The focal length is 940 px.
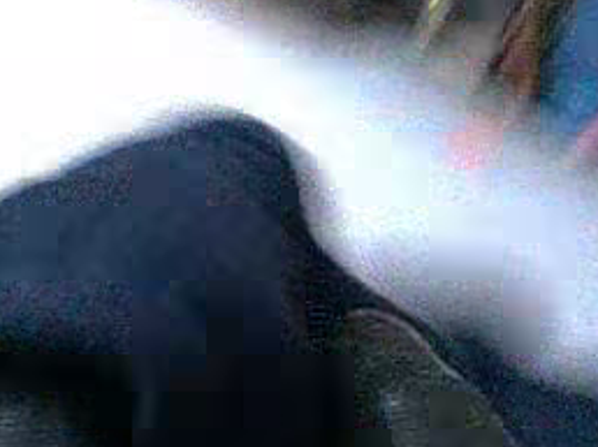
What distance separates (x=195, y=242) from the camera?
79mm

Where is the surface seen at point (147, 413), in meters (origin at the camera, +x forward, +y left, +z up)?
(0.067, 0.011, -0.014)

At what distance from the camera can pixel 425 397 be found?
2.94 inches

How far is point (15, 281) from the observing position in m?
0.072

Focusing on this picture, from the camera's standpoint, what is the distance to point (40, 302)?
0.068 meters

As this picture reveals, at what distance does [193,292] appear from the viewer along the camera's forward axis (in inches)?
2.87

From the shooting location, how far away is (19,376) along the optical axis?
0.216 feet

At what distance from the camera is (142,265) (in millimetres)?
73

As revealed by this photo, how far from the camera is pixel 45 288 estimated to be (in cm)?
7.0

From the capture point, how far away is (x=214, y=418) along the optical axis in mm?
70

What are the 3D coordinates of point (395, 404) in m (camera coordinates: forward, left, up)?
(0.074, -0.007, -0.014)
